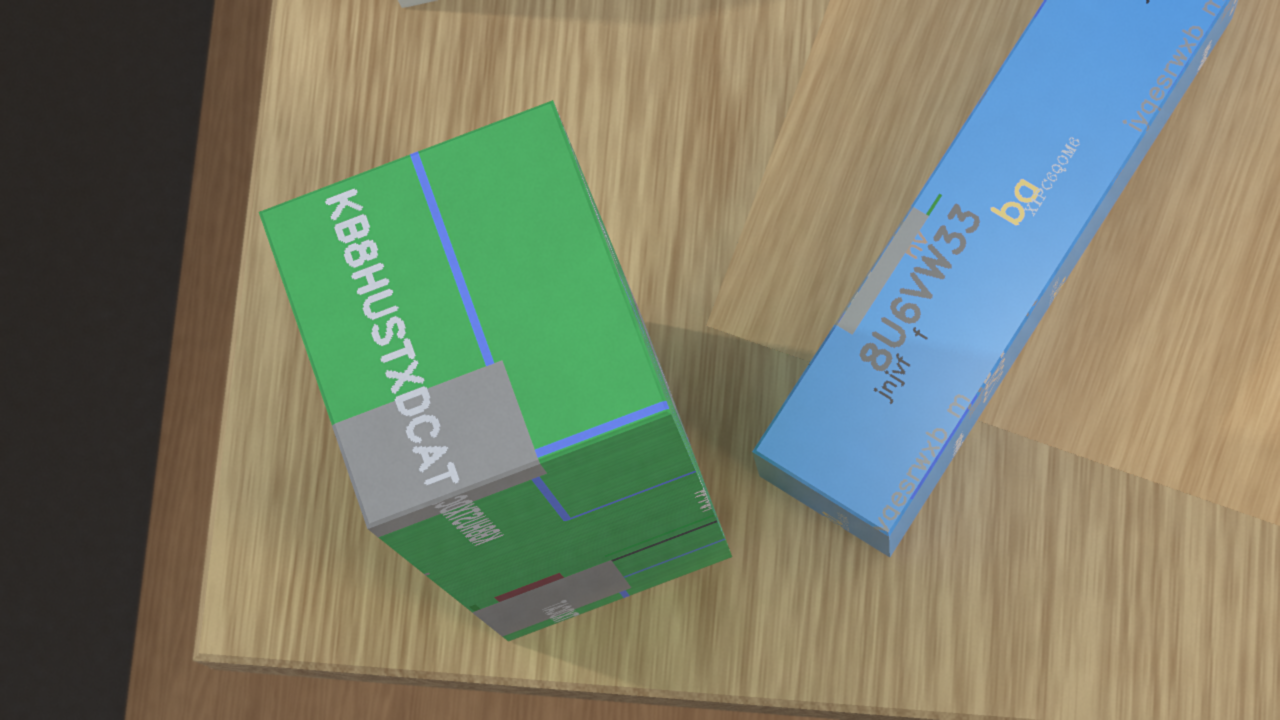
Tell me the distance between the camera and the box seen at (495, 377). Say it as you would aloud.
fifty-five centimetres
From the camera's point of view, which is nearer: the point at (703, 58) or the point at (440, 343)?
the point at (440, 343)
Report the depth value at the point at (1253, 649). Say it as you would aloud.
seventy-three centimetres
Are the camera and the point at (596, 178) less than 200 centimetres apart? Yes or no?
yes
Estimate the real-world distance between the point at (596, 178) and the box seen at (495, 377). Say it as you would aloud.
twenty-three centimetres
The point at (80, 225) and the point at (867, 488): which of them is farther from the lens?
the point at (80, 225)
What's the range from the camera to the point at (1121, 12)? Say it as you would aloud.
seventy-three centimetres
